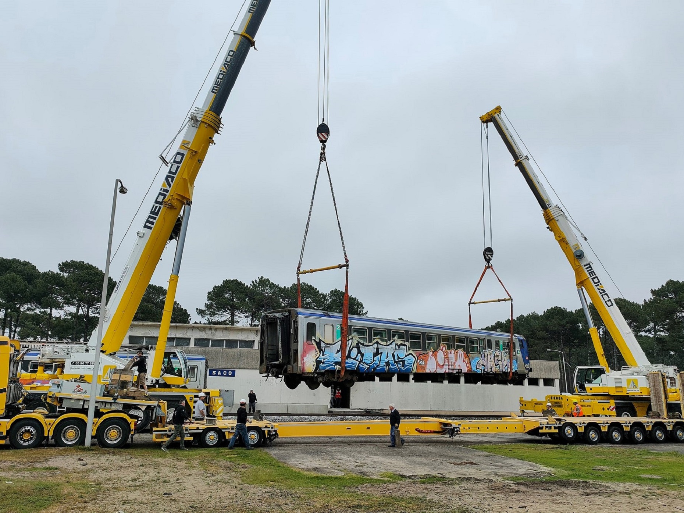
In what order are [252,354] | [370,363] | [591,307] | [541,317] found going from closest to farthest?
[370,363] < [252,354] < [591,307] < [541,317]

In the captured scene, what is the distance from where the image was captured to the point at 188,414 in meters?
17.6

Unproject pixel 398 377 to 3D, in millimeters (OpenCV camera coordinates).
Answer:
(3884, 8302, 35166)

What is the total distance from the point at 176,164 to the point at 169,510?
1189 cm

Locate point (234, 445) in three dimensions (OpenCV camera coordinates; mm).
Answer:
(-2972, 5199, 14194)

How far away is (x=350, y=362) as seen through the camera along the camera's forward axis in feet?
63.5

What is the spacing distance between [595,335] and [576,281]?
2.54m

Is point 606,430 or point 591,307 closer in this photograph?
point 606,430

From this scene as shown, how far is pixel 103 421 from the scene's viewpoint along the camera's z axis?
13.5 meters

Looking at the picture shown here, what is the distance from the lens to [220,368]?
31615 millimetres

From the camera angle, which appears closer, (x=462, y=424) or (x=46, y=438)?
(x=46, y=438)

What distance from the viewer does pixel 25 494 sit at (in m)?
8.00

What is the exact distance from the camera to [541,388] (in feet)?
133

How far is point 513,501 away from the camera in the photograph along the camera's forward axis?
879 cm

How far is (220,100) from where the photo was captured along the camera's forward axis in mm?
17162

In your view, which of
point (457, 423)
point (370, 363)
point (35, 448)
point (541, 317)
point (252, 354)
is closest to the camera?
point (35, 448)

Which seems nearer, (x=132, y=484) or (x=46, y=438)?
(x=132, y=484)

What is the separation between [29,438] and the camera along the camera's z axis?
13188 mm

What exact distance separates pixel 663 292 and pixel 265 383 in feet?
192

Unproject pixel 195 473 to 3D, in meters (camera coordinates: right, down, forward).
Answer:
(-2.95, 4.36, 10.34)

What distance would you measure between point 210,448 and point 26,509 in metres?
7.18

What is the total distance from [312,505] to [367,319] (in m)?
12.8

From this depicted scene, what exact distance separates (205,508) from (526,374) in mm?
20921
